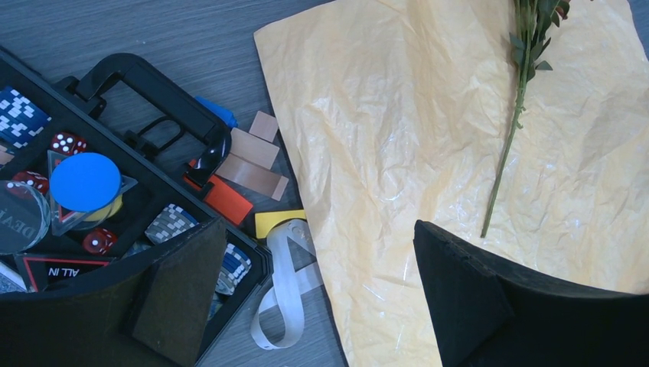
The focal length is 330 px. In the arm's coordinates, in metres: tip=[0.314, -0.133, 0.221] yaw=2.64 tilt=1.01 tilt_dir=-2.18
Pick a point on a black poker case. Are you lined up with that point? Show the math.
Black poker case: at (70, 101)
Where the gripper would land if it went straight down: (289, 225)
Error right in the picture ≈ -0.190 m
Error up in the picture ≈ 0.105 m
Picture right, in the arm's axes = (cos(yaw), sin(yaw)) = (cos(2.64), sin(2.64)) = (-0.877, 0.481)
Picture up, in the arm's axes = (-sin(yaw), cos(yaw)) = (-0.481, -0.877)
Move = error right · picture right + error up · picture up = -0.190 · (-0.877, 0.481) + 0.105 · (-0.481, -0.877) = (0.116, -0.183) m
Goal = tip + move = (0.314, -0.133) + (0.116, -0.183) = (0.430, -0.316) m
Distance to move = √(0.116² + (-0.183)²) = 0.217 m
Lined up (within 0.02 m)? 0.217 ≥ 0.02, so no
